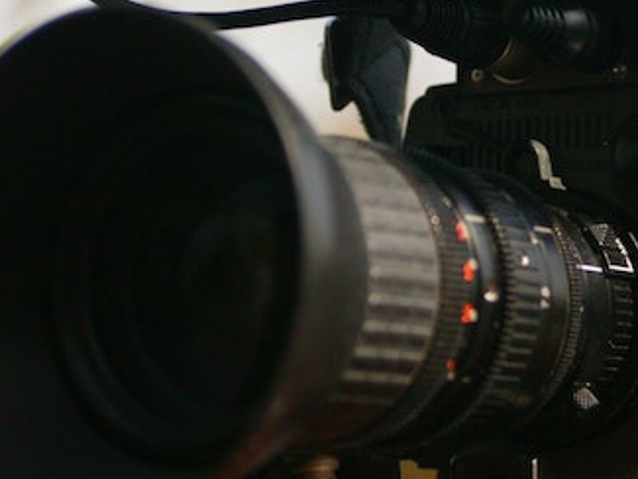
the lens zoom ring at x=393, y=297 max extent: 0.07 m.
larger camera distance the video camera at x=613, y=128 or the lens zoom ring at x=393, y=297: The video camera.
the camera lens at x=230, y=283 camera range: 0.88 m.
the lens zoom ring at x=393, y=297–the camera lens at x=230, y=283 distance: 0.05 m.
